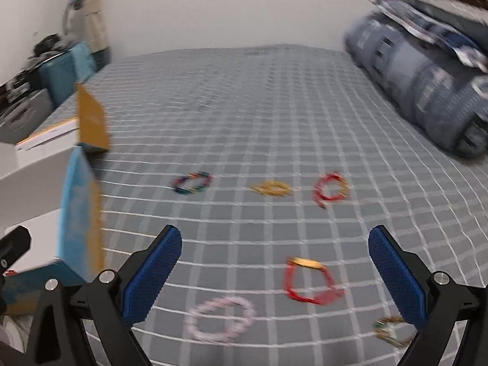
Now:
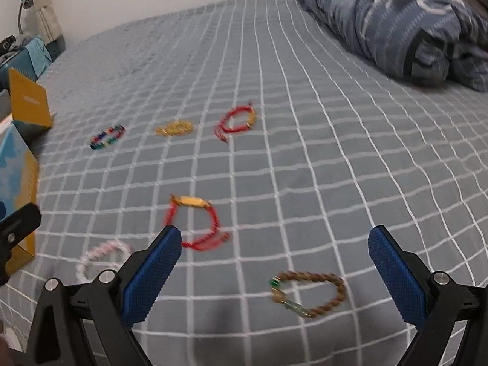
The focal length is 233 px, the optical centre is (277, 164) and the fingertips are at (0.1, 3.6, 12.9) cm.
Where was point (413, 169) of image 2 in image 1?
[463, 239]
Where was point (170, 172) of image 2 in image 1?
[278, 233]
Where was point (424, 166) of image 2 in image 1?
[470, 235]
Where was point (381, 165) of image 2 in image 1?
[442, 235]
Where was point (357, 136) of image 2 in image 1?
[425, 210]
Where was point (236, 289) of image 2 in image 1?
[352, 332]
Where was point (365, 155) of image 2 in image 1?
[431, 227]
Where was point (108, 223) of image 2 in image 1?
[217, 277]
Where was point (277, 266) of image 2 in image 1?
[379, 313]
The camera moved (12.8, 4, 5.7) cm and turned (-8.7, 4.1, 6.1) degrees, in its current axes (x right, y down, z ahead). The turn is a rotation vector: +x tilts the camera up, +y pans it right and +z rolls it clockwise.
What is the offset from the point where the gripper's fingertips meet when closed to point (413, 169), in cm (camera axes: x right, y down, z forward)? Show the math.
Same point in image 1: (463, 239)
Lens distortion: too large to triangulate
Depth by eye ≈ 27.5 cm
Right of the camera ≈ 18.2 cm
Down from the camera ≈ 0.8 cm
From the fingertips = (right, down, depth) - fingertips = (18.2, 0.8, 27.5) - (0.1, 3.6, 12.9) = (18.1, -2.8, 14.6) cm
Between the fingers? no
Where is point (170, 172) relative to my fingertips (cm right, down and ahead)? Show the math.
Same point in image 1: (278, 233)
Lens distortion: too large to triangulate
Depth by eye ≈ 28.4 cm
Right of the camera ≈ -14.2 cm
Down from the camera ≈ 1.1 cm
From the fingertips = (right, down, depth) - fingertips = (-14.2, 1.1, 28.4) - (0.1, 3.6, 12.9) = (-14.3, -2.5, 15.5) cm
Between the fingers? no
